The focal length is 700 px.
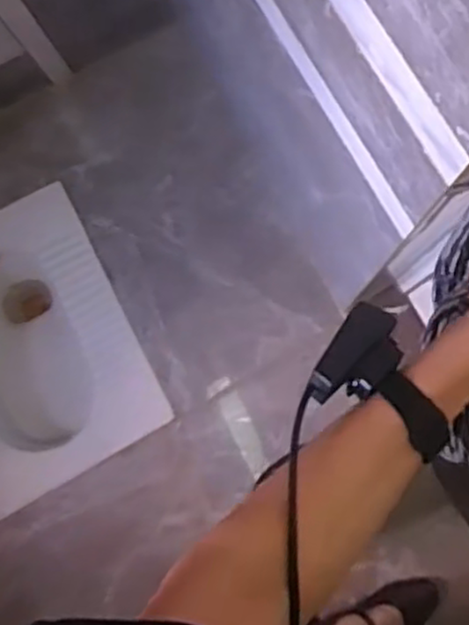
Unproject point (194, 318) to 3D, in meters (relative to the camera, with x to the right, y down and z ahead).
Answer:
(-0.077, -0.001, 1.451)

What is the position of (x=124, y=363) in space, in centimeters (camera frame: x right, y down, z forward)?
(-21.1, 8.5, 144.6)

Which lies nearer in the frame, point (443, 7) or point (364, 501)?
point (443, 7)

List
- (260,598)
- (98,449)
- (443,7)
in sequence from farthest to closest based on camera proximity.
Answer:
(98,449)
(260,598)
(443,7)

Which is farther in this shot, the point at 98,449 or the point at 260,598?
the point at 98,449

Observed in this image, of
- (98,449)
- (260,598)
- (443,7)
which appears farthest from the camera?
(98,449)

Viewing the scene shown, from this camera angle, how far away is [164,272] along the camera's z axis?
1.443m

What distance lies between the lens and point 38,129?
1.431 m

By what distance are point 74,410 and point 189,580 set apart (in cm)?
119.0

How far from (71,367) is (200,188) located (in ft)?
1.558

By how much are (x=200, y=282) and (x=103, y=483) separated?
1.378 ft

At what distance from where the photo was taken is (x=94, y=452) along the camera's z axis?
1.445 meters

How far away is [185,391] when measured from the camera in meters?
1.447

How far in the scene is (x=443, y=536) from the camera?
1387 mm

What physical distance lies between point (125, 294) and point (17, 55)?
1.669 ft

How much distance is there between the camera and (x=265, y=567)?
0.414m

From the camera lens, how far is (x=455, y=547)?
1.379 meters

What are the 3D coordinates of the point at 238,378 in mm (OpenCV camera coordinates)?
(12, 117, 1456)

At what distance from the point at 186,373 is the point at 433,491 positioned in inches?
20.66

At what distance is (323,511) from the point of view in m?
0.425

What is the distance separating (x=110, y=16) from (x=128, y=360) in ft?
2.192

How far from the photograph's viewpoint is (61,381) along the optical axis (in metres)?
1.559

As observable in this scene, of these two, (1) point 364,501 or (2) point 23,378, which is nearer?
(1) point 364,501
